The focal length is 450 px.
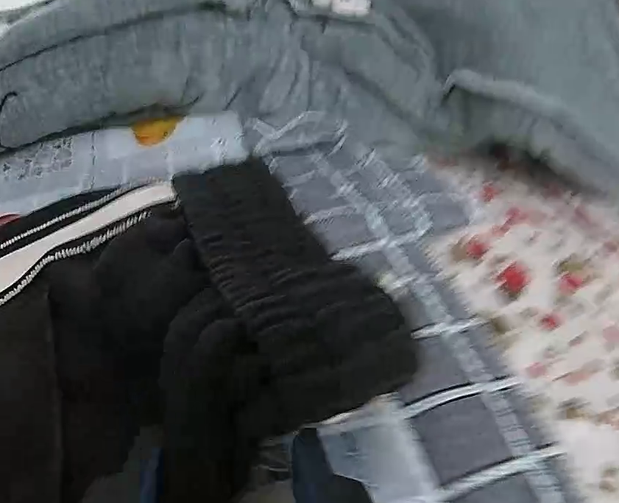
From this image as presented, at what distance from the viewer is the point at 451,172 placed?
399 mm

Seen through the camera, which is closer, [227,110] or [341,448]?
[341,448]

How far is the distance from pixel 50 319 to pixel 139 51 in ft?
0.969

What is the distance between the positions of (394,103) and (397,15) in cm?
10.6

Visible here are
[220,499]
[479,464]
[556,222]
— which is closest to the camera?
[220,499]

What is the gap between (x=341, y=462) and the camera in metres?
0.146

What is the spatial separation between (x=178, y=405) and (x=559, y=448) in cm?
14.6

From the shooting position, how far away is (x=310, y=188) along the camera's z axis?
33.6 cm

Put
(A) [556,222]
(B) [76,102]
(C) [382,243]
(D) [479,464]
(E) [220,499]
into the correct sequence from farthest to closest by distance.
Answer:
(B) [76,102] → (A) [556,222] → (C) [382,243] → (D) [479,464] → (E) [220,499]

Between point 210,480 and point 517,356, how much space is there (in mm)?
151

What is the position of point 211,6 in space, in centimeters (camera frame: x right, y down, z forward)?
(-8.0, -23.4, 37.7)

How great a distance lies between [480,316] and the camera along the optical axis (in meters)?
0.220

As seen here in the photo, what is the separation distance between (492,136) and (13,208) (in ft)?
1.395

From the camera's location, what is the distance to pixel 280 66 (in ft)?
1.343

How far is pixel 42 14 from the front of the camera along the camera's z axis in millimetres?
344

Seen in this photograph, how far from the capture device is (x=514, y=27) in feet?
1.136

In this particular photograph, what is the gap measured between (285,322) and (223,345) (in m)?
0.020

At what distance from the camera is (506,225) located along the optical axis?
0.315 m

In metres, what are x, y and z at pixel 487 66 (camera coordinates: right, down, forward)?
(0.159, -0.164, 0.354)

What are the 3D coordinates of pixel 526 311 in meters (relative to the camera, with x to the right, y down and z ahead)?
(0.120, 0.028, 0.227)

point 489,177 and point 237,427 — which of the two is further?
point 489,177

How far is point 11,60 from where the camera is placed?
0.343 meters

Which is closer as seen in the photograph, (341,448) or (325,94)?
(341,448)
